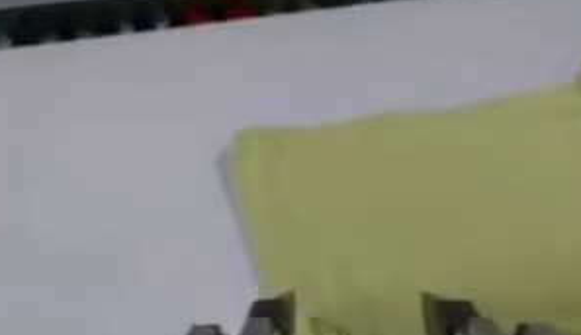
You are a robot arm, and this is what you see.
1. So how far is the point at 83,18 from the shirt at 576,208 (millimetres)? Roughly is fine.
The distance is about 1154 millimetres.
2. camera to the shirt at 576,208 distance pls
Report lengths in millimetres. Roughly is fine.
Around 363 millimetres.
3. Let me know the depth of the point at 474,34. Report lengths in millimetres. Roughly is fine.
That's 590 millimetres.
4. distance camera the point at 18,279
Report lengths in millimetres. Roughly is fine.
It's 349 millimetres away.
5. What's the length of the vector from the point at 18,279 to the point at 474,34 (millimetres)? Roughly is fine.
About 436 millimetres, straight-line.
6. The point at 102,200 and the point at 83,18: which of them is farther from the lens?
The farther one is the point at 83,18.
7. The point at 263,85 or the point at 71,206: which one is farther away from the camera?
The point at 263,85, I'd say.
